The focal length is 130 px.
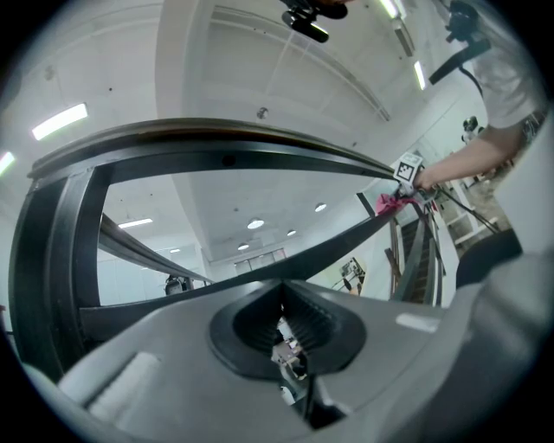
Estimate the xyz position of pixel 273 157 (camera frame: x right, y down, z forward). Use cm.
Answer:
(-0.5, -10.1, 22.1)

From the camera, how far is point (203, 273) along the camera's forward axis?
11.173 ft

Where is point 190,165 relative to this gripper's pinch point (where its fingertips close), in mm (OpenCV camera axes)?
(-132, -124, 52)

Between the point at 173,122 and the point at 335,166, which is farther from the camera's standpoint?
the point at 335,166

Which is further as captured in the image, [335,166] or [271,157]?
[335,166]

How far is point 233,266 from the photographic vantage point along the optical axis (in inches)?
250.15

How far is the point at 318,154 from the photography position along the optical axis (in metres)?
0.276

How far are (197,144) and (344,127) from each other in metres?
3.783

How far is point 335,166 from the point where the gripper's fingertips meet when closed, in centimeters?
32.1

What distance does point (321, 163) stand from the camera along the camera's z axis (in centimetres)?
28.9

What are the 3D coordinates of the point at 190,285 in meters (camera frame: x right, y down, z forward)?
(-0.787, 0.642, 0.973)

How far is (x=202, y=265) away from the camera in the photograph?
3498mm

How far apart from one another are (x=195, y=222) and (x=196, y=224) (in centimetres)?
7.7

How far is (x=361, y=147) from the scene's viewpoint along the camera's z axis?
3520 mm

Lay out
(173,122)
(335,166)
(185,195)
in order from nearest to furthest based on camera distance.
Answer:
(173,122) < (335,166) < (185,195)

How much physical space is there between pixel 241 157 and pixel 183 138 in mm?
92

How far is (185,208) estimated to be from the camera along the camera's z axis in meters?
1.911

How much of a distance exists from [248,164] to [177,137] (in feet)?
0.386

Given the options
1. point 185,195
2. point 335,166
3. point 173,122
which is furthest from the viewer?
point 185,195

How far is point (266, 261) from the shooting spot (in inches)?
285.70

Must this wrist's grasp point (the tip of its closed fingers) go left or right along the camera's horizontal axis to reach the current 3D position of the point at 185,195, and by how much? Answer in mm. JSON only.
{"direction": "left", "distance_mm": 1354}

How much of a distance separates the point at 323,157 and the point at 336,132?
11.380ft

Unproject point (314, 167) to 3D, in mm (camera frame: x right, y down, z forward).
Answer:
(91, -113, 295)

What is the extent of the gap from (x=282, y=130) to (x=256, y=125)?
5.6cm

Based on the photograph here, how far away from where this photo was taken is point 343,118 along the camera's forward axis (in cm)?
251.7
